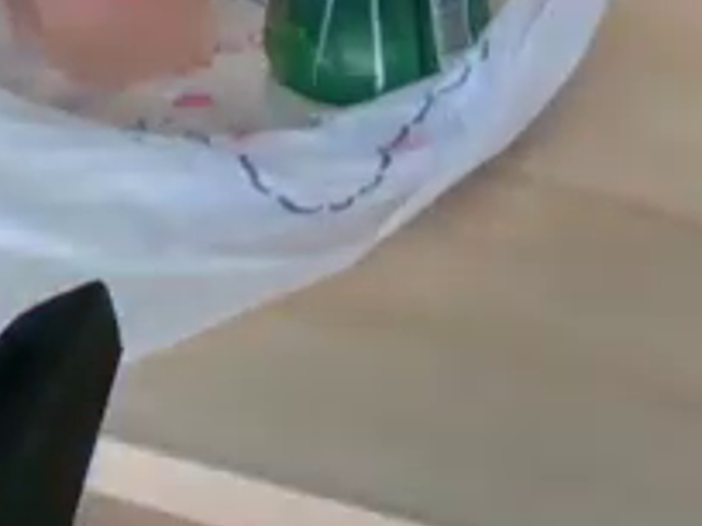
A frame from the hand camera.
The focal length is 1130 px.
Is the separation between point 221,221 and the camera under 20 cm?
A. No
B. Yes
A. No
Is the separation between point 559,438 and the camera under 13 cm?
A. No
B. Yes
A. No
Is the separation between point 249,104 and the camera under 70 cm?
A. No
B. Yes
B. Yes
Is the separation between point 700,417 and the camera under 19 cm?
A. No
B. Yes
A. No
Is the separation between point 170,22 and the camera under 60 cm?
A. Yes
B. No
A. Yes
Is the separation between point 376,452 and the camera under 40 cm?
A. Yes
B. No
A. Yes
